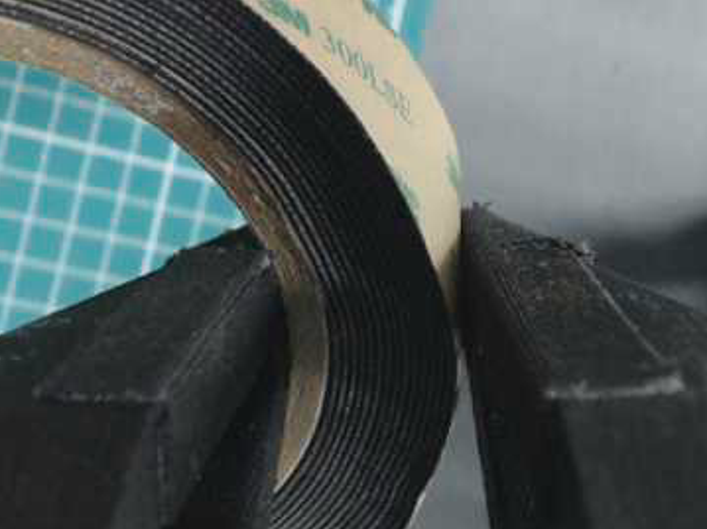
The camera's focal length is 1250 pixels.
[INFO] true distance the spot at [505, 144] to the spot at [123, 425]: 269 millimetres
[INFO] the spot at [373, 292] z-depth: 128 millimetres
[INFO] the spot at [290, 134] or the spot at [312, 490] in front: The spot at [290, 134]
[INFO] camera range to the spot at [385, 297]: 129 millimetres
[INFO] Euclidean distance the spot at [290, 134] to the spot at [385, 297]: 21 millimetres
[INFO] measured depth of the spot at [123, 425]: 89 millimetres
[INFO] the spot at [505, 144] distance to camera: 347 millimetres
